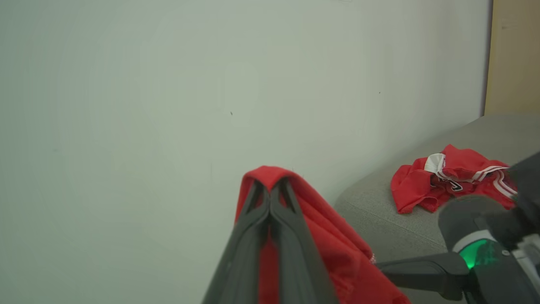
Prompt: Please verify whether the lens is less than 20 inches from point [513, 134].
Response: no

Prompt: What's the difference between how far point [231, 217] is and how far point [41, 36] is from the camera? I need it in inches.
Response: about 9.4 inches

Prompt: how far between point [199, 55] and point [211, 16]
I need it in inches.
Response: about 3.4 inches

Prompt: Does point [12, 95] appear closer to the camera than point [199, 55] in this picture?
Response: yes

